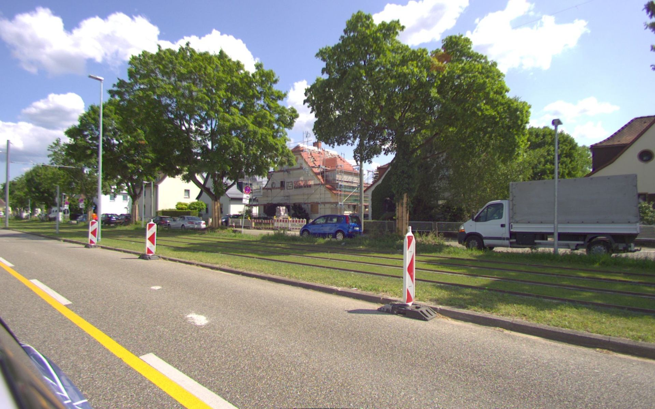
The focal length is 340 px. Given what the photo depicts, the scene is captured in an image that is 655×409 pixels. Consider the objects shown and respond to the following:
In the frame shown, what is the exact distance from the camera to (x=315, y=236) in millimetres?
19310

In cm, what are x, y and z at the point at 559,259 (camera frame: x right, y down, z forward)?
(743, 172, 1067)

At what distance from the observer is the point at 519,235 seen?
13.0 metres

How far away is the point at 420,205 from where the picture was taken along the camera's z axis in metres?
25.7

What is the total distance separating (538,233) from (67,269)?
50.1 ft

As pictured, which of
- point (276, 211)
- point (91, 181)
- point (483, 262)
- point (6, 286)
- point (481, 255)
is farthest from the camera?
point (91, 181)

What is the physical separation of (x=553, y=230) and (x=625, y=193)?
7.60 ft

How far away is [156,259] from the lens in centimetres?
1128

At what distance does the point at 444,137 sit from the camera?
1940 cm

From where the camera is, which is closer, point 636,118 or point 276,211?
point 636,118

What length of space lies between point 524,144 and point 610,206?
11.5 feet

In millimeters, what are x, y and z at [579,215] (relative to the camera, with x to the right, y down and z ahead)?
(8941, 407, 11850)

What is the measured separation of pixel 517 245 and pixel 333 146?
1055 cm

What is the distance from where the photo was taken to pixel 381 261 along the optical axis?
11.3 meters

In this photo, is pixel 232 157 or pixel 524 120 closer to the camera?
pixel 524 120

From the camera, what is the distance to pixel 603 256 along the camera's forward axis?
10.2 m

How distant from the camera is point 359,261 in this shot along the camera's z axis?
1090 cm

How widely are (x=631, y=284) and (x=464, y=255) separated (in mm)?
5170

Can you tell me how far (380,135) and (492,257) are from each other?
29.3 feet

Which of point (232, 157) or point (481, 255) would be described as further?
point (232, 157)

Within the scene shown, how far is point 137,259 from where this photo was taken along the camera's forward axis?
1141cm

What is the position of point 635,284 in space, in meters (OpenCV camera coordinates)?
(6.84, 1.73, 7.44)

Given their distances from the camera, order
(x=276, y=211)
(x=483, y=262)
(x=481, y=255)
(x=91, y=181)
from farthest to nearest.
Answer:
(x=91, y=181)
(x=276, y=211)
(x=481, y=255)
(x=483, y=262)
